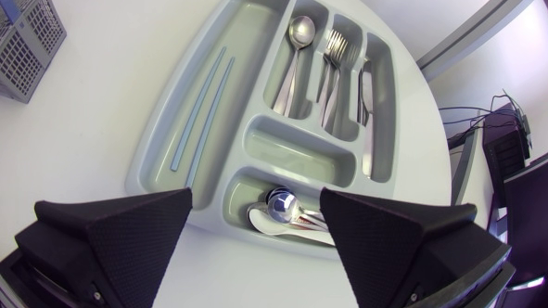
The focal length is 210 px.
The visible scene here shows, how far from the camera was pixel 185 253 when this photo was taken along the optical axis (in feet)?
0.612

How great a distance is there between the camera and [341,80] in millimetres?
296

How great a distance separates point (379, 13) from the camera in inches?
20.81

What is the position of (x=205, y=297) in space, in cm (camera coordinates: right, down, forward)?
(-6.9, 15.5, 17.9)

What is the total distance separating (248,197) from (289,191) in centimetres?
4.3

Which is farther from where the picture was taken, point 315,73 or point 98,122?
point 315,73

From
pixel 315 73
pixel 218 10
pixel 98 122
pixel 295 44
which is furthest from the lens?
pixel 295 44

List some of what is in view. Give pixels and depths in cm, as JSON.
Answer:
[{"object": "tray", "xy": [152, 143], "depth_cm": 17.2}]

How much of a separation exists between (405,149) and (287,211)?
0.254 metres

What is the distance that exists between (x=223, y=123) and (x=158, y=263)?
18.4cm

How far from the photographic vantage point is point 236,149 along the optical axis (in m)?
0.188

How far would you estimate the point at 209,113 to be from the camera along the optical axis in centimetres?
22.8

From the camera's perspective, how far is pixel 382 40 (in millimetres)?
299

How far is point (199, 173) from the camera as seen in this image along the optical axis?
0.210m

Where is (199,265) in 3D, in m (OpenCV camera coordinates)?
(-0.074, 0.118, 0.187)

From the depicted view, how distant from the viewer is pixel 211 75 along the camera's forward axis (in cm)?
24.1

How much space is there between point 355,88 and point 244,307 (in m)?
0.319

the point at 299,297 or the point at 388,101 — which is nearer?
the point at 299,297
